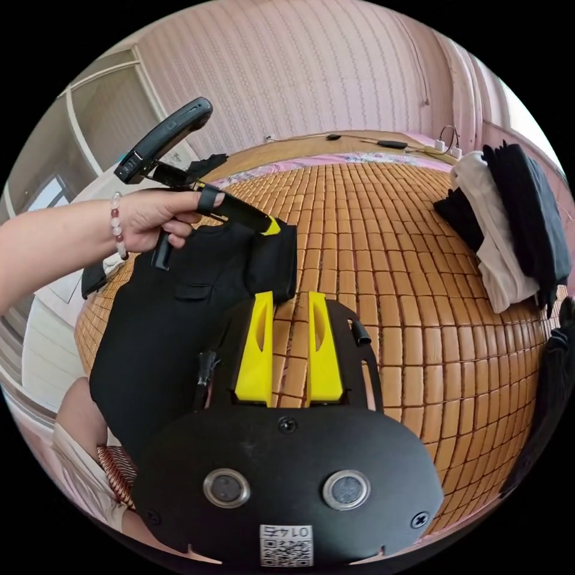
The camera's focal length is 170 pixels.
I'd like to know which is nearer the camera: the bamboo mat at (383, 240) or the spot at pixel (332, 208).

The bamboo mat at (383, 240).

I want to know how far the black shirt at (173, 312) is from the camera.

26.0 centimetres.

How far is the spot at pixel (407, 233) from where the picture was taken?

23.2 centimetres.

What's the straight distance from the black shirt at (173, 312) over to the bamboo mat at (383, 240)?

38.1 centimetres.

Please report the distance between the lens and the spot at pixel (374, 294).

19.1 centimetres.

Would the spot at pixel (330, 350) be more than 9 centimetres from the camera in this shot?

Nope.

